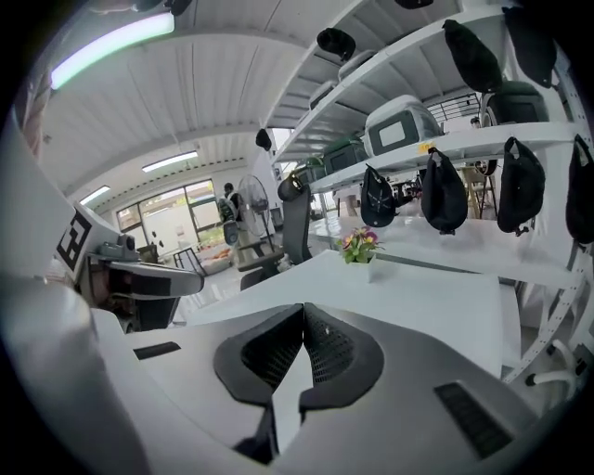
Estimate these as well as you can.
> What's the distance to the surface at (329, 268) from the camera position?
Approx. 49.8cm
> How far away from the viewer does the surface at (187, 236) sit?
Approx. 340.1cm
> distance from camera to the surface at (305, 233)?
Approx. 83.3cm
